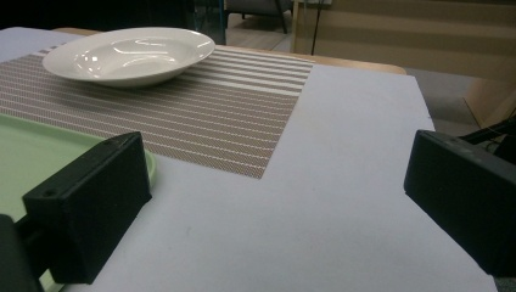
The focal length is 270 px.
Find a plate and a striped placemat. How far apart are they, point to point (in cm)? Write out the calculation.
Plate: at (128, 57), depth ≈ 40.4 cm
Striped placemat: at (208, 118), depth ≈ 28.3 cm
Gap in the image plane ≈ 18.0 cm
Depth gap = 40.4 - 28.3 = 12.1 cm
Total distance = √(gap in the image plane² + depth gap²) = √(18.0² + 12.1²) = 21.7 cm
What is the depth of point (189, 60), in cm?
36.9
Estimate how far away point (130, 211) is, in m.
0.083
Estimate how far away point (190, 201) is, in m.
0.192
